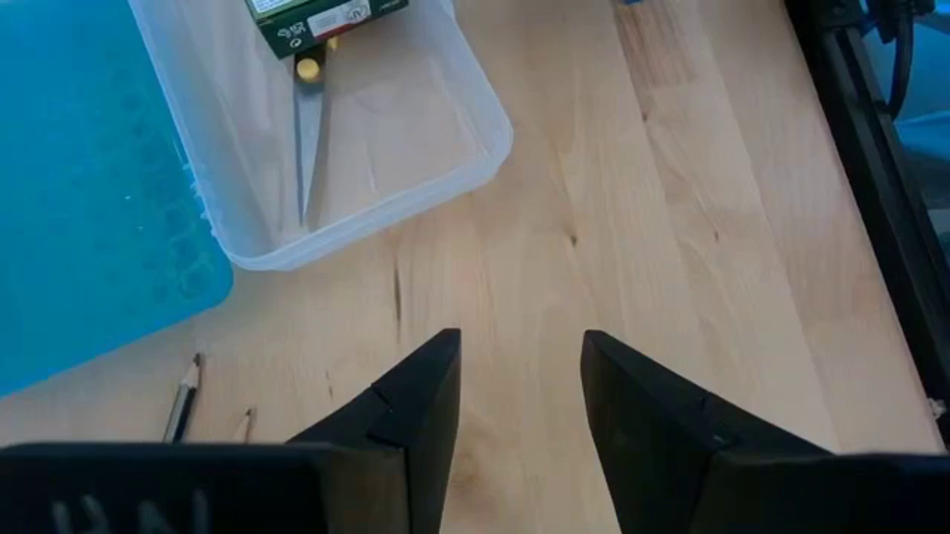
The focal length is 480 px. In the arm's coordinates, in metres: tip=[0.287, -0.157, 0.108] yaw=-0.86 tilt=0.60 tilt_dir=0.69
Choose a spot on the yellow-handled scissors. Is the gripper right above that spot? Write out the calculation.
Yellow-handled scissors: at (309, 134)
Going straight down, the gripper lands at: (500, 375)
Gap right in the picture: about -0.095 m
Gap up in the picture: about 0.120 m
Picture right, in the arm's axes = (cos(yaw), sin(yaw)) = (cos(-0.86), sin(-0.86)) = (0.652, -0.758)
Picture up, in the arm's axes = (-sin(yaw), cos(yaw)) = (0.758, 0.652)
Move = gap right * picture right + gap up * picture up = -0.095 * (0.652, -0.758) + 0.120 * (0.758, 0.652) = (0.029, 0.150) m
Target = tip + move = (0.287, -0.157) + (0.029, 0.150) = (0.316, -0.007) m
Length of the move = sqrt(0.029^2 + 0.150^2) = 0.153 m
Lined up (within 0.02 m)? 0.153 >= 0.02, so no
